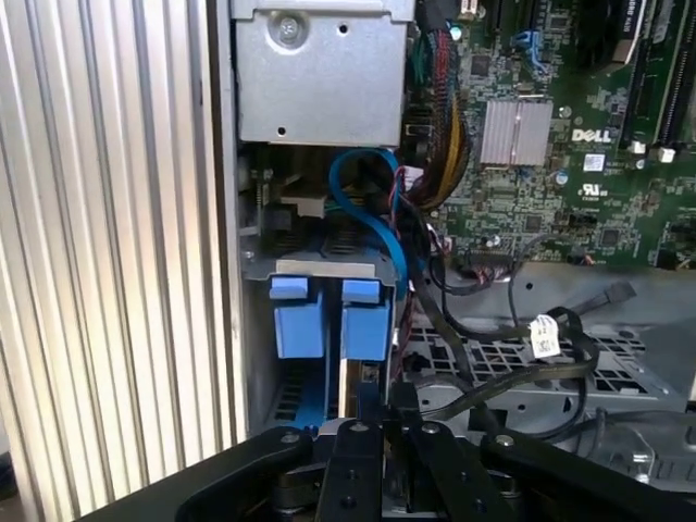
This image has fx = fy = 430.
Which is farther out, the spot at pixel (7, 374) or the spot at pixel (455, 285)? the spot at pixel (7, 374)
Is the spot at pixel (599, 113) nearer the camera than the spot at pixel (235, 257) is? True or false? false
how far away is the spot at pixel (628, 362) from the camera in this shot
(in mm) 304 mm
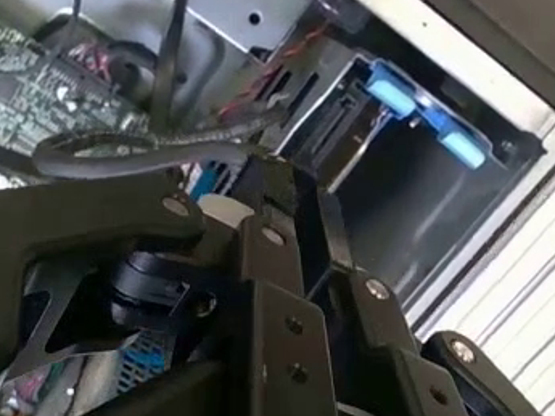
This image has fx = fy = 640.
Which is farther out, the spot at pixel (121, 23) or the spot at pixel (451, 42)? the spot at pixel (121, 23)
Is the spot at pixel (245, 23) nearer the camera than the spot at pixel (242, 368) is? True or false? false
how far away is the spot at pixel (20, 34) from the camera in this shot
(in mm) 318 mm
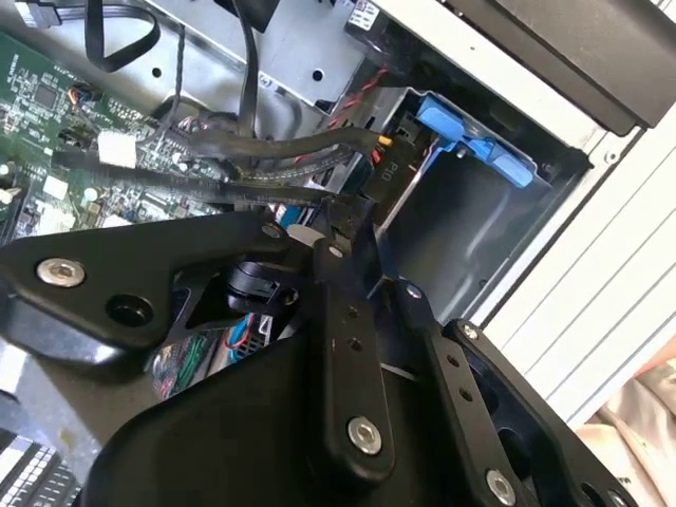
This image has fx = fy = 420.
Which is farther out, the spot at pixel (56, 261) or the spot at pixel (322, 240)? the spot at pixel (322, 240)
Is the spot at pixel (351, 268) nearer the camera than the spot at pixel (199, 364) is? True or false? true
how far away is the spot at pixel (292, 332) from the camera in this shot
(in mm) 102 mm
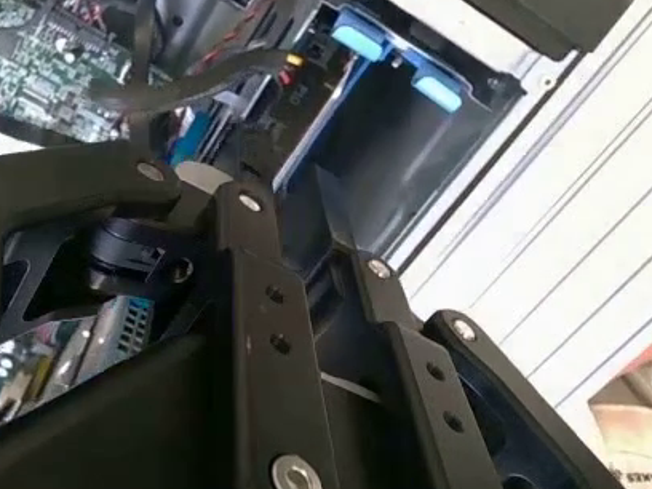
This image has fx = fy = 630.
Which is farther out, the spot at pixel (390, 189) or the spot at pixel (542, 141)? the spot at pixel (542, 141)
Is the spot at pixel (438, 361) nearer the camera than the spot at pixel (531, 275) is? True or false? true
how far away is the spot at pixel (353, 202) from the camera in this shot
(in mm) 279 mm
